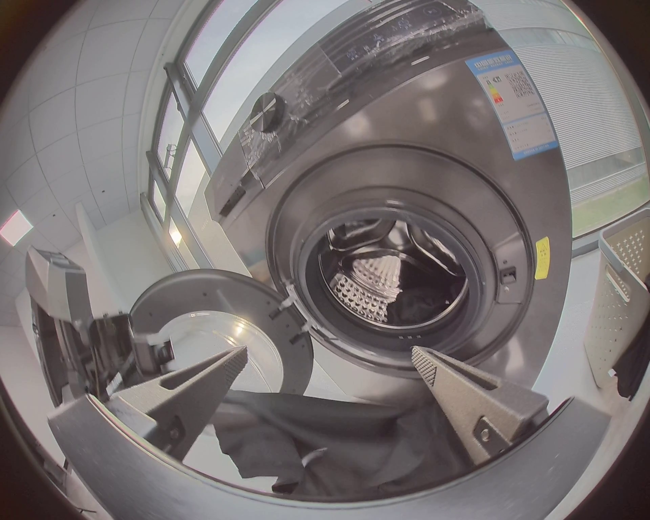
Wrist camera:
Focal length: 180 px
Which has the larger depth value, the spot at x=295, y=115 or the spot at x=479, y=176?
Answer: That would be the spot at x=295, y=115.
What is the distance between the camera and the spot at x=372, y=294? No need to be exact.
Answer: Roughly 24 inches.
Calculate the distance from the spot at x=479, y=176 to the spot at x=279, y=158. No need to be exact.
Answer: I'd say 10 inches.
The spot at x=275, y=317: less than 20 inches from camera?
Answer: yes
